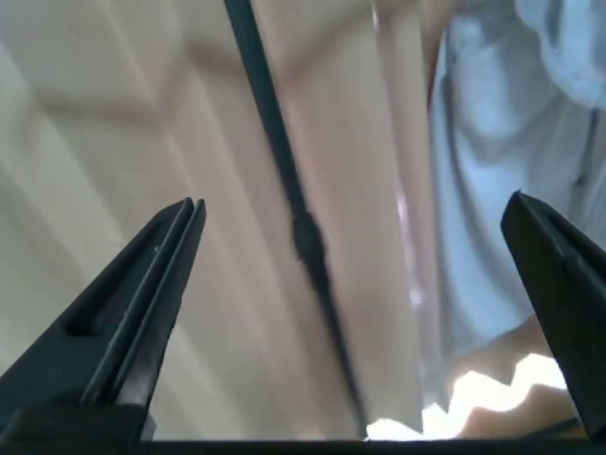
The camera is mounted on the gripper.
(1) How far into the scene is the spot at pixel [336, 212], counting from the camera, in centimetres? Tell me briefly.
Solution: 68.1 cm from the camera.
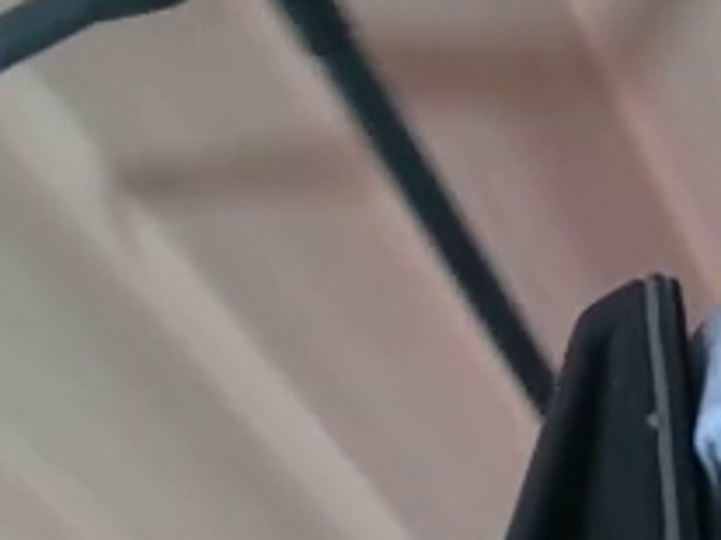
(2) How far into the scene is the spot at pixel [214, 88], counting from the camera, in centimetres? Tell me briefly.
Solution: 70.6 cm from the camera.
